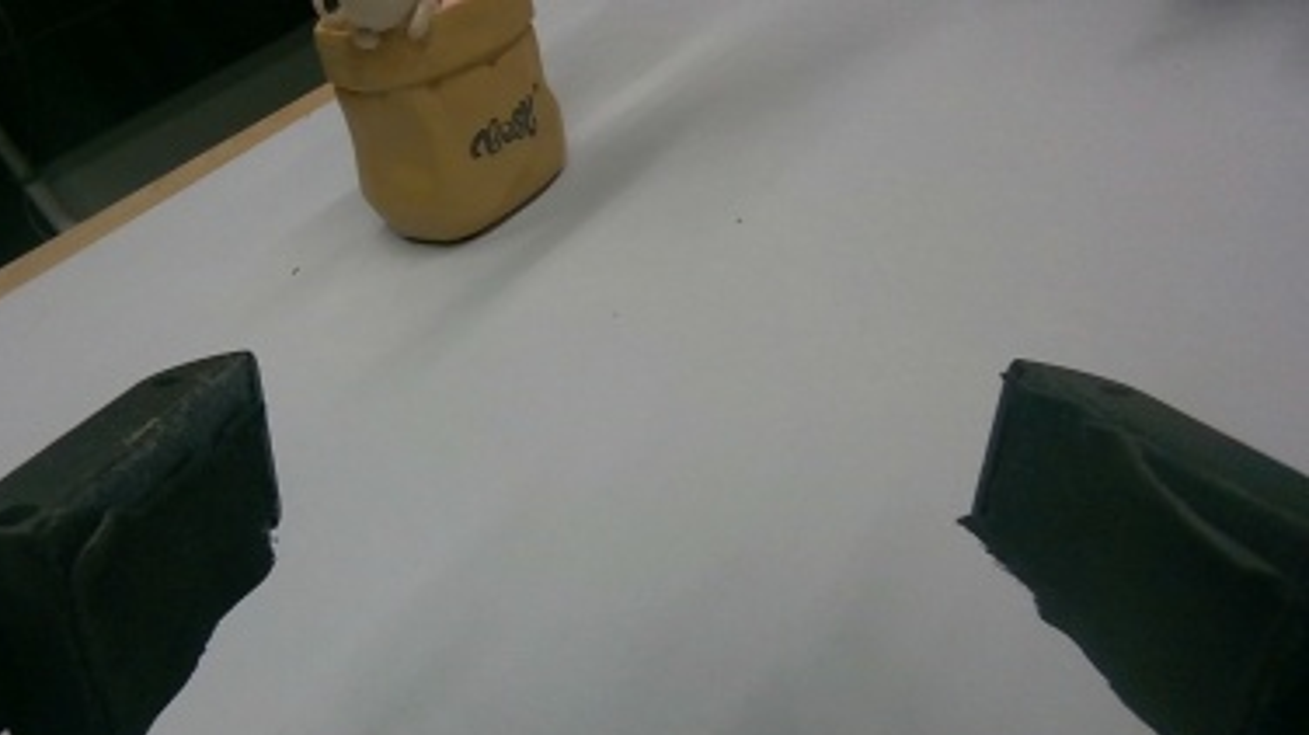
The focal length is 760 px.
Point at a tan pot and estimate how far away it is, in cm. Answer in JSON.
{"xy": [450, 109], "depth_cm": 25.7}
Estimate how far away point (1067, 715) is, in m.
0.128
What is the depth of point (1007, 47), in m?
0.303
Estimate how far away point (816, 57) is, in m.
0.334
